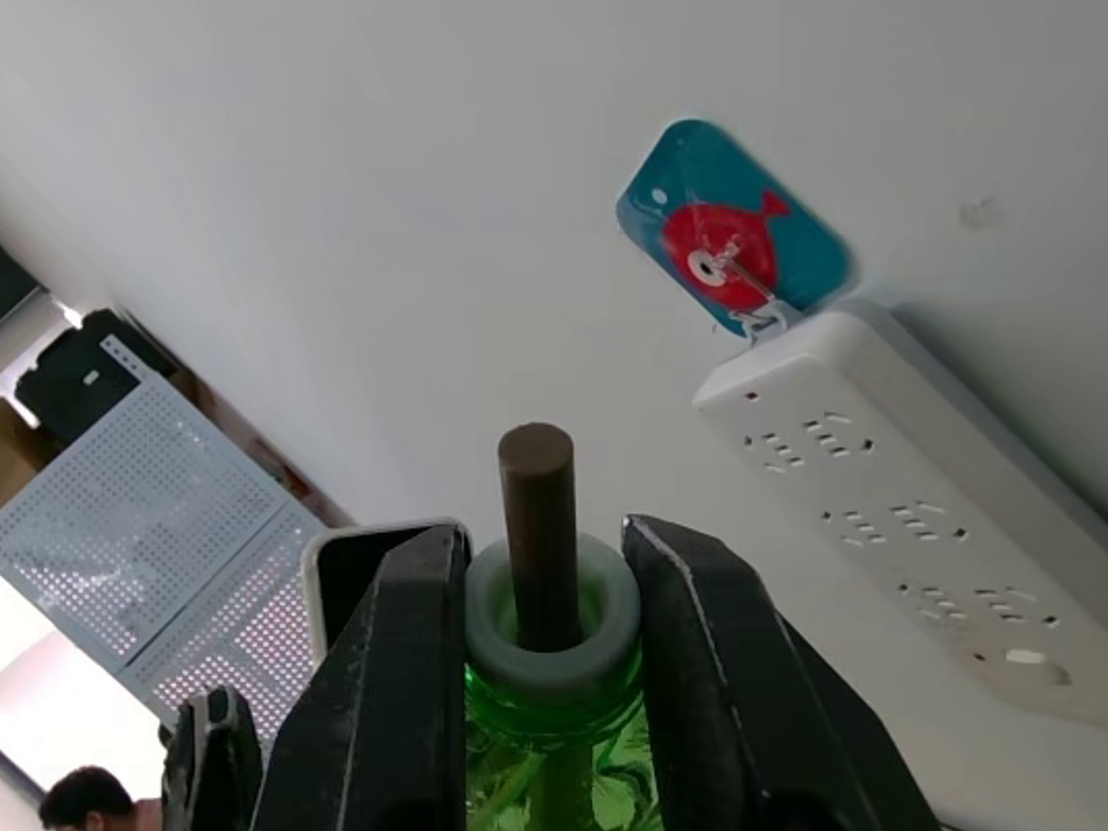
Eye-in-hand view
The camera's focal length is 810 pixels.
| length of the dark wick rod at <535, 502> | 2.5 centimetres. |
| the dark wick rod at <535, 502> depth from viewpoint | 7.9 centimetres. |
